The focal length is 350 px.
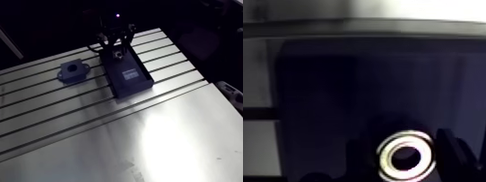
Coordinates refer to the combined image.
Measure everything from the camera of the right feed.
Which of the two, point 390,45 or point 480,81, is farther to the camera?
point 480,81

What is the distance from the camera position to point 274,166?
0.684ft

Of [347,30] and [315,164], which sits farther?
[315,164]

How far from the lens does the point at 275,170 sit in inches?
8.26

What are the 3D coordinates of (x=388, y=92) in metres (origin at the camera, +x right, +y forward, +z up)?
(0.013, 0.188, 0.000)

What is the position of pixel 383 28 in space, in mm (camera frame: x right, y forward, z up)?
(10, 182, 34)

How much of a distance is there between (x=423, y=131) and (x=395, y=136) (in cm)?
1.5

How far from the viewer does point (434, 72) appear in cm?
18.5

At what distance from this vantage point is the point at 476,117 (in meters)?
0.199

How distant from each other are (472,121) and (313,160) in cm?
9.8

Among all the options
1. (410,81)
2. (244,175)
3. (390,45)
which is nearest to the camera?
(390,45)

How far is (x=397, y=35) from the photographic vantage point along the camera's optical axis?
0.184 metres

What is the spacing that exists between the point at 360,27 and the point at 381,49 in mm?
27

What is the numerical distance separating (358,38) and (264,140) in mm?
84

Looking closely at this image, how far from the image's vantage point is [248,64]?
181 mm

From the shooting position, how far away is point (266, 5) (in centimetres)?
16.9

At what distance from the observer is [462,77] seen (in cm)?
18.8
